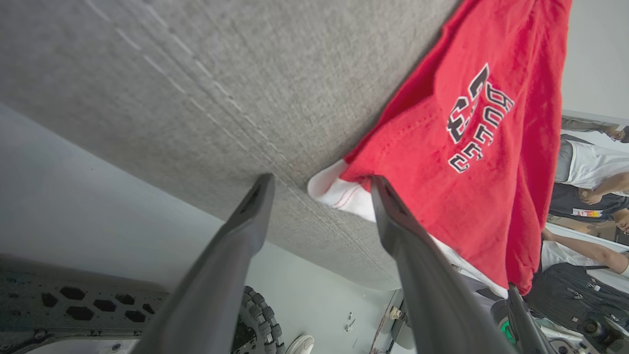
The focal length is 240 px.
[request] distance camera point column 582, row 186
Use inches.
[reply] 55.5 inches
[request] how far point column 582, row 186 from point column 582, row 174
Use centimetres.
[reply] 11.3 centimetres
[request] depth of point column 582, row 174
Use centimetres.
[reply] 135.7 centimetres
